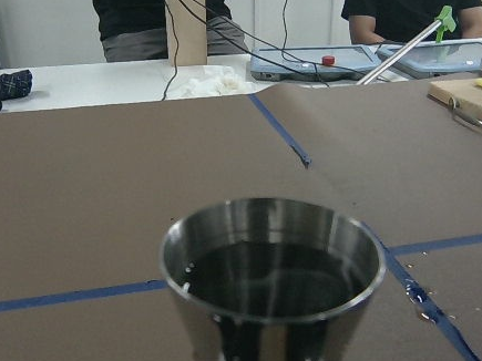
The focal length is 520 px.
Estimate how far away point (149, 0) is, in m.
1.522
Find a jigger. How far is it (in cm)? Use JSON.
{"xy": [272, 279], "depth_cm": 12.7}
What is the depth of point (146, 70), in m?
1.289
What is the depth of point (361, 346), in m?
0.291
